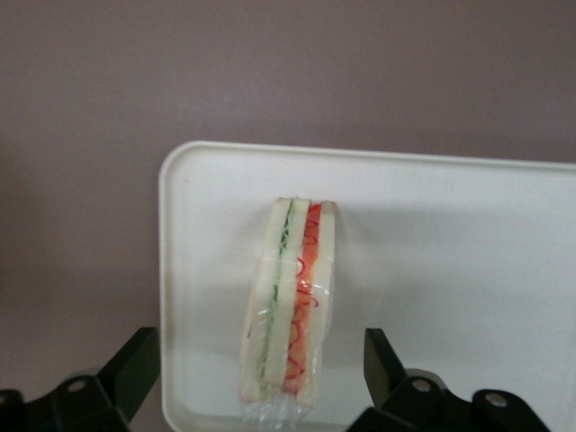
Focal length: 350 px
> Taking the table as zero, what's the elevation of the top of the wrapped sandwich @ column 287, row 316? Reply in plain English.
It reaches 10.0 cm.
